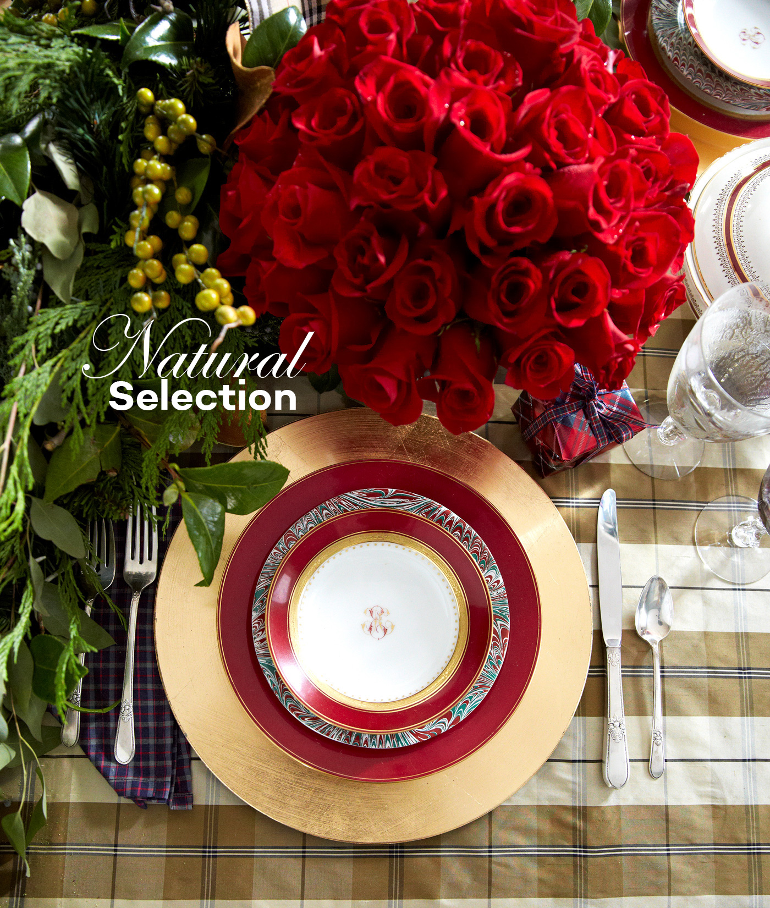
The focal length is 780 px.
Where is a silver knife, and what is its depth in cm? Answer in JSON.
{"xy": [613, 638], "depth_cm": 64.1}
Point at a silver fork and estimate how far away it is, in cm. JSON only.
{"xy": [137, 583], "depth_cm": 62.2}
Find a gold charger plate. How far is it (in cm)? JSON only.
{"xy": [355, 797], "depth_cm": 58.3}
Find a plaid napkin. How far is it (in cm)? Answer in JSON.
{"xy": [148, 702], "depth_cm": 62.1}
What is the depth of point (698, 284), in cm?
63.6
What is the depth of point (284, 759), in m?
0.58
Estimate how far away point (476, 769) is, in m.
0.59
